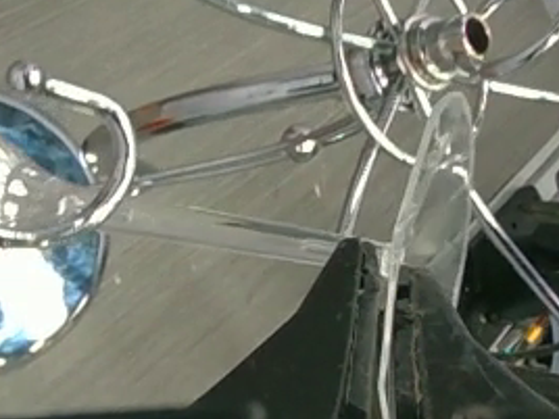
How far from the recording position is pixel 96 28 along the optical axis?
54.1 cm

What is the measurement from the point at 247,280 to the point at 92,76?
0.507 feet

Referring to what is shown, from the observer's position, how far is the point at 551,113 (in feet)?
2.654

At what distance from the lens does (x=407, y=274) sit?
127 millimetres

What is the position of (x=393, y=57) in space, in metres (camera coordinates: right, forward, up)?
(0.028, 0.220, 0.038)

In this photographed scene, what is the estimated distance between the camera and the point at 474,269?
68.1 cm

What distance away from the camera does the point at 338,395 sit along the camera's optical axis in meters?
0.084

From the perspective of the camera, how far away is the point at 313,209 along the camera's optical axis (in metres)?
0.618

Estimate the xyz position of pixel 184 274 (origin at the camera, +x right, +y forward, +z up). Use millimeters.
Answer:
(-54, 551, -38)

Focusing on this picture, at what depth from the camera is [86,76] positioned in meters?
0.532

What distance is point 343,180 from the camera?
637 millimetres

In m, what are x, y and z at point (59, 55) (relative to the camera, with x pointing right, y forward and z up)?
(-0.121, 0.524, 0.087)

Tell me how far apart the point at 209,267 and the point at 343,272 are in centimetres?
43.7

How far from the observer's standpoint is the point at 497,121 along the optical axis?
75.7cm
